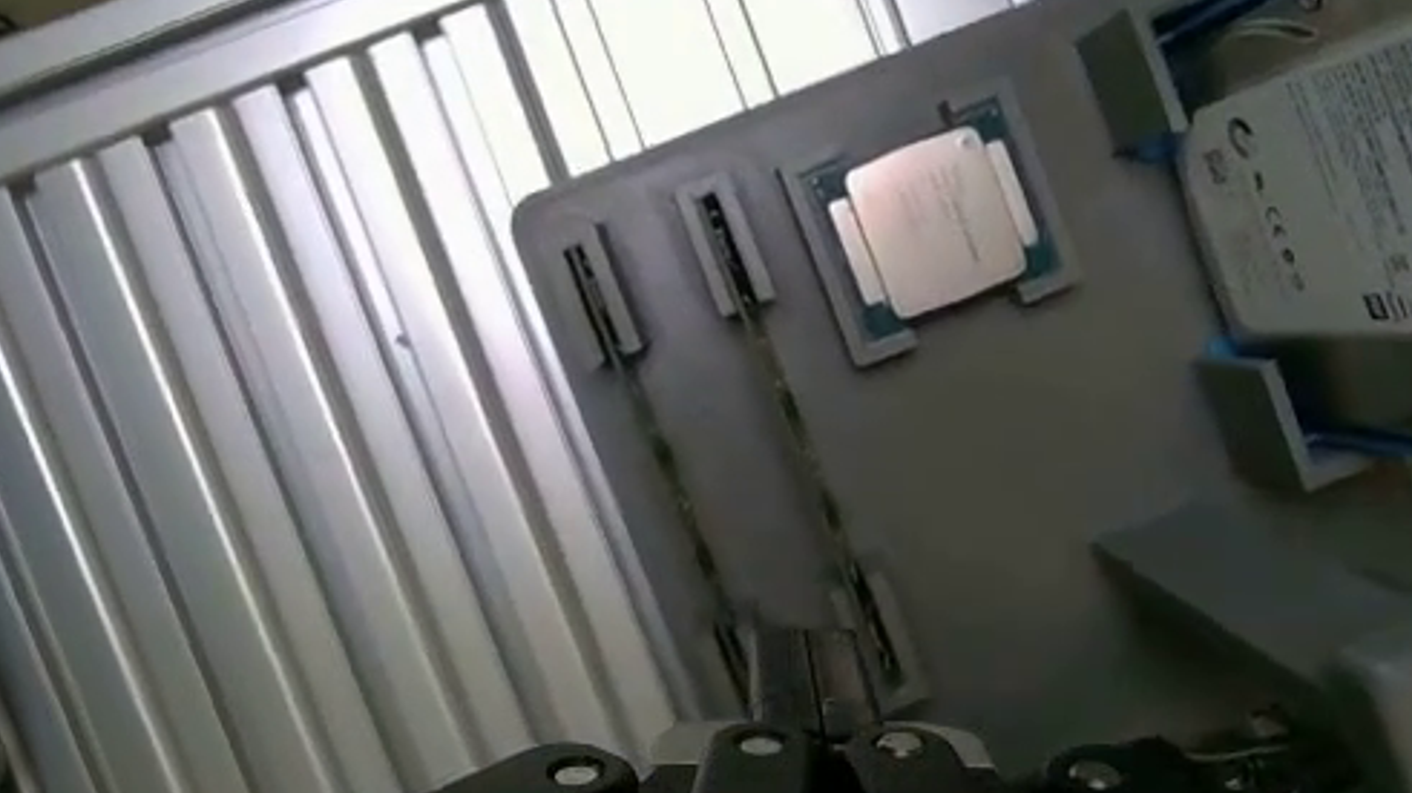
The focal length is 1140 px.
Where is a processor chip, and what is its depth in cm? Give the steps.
Location: (933, 222)
Edge pixels: (848, 256), (1022, 189)
Size in pixels = √((1022 − 848)² + (256 − 189)²) = 186 px
Physical size ≈ 4.9 cm
Depth = focal length × physical size / size in pixels = 1140 × 4.9 / 186 = 30.0 cm
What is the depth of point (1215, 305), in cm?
30.8
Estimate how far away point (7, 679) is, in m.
0.32
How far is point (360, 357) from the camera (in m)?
0.32
